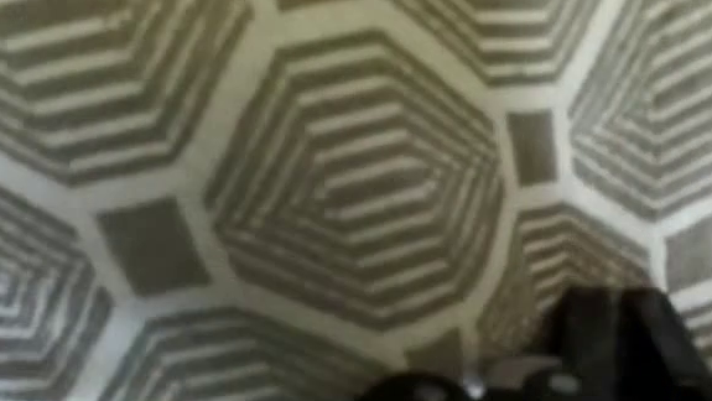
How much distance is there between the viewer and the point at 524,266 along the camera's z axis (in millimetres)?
152

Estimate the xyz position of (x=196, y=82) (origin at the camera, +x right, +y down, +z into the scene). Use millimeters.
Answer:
(-22, -17, 133)

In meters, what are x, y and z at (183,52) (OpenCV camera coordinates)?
(-0.024, -0.021, 0.132)

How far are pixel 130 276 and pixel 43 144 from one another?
0.023 metres

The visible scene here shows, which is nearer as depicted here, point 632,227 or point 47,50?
point 47,50

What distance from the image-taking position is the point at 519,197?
0.150 m

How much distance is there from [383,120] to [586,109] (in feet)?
0.117

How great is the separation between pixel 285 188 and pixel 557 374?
0.161ft

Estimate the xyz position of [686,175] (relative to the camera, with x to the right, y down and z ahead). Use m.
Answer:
(0.058, -0.005, 0.156)

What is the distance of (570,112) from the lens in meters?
0.150

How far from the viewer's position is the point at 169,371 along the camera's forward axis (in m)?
0.144

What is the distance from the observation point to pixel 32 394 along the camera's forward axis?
0.147 metres

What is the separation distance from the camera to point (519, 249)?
151mm

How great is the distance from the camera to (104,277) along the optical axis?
13.9cm

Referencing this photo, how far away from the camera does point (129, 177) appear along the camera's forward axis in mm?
136

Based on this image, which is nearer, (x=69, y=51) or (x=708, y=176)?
(x=69, y=51)

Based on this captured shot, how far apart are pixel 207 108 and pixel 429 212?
0.038 metres

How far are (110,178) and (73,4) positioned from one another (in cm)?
2.4

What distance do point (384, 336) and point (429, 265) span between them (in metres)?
0.014

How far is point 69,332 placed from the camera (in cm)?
14.3
